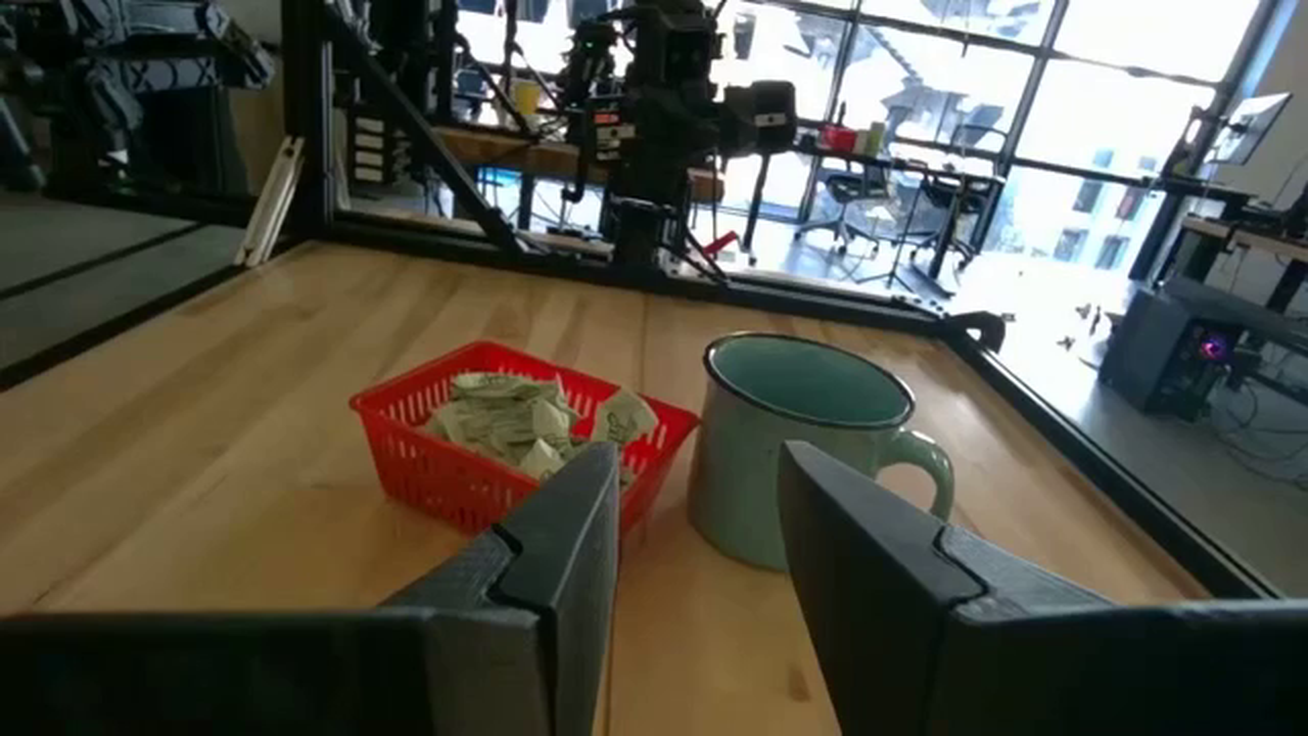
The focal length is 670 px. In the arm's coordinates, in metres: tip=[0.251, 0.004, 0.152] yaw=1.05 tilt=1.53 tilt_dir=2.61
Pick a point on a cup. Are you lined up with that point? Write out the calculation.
Cup: at (798, 389)
Spot straight below the gripper: below the image
Error right in the image ≈ 0.089 m
Error up in the image ≈ 0.264 m
Image right, in the arm's axes = (cos(yaw), sin(yaw)) = (cos(1.05), sin(1.05)) = (0.498, 0.867)
Image up, in the arm's axes = (-sin(yaw), cos(yaw)) = (-0.867, 0.498)
Move = error right × image right + error up × image up = 0.089 × (0.498, 0.867) + 0.264 × (-0.867, 0.498) = (-0.185, 0.209) m
Goal = tip + move = (0.251, 0.004) + (-0.185, 0.209) = (0.066, 0.213) m
Length of the move = √((-0.185)² + 0.209²) = 0.279 m
Lined up (within 0.02 m)? 0.279 ≥ 0.02, so no
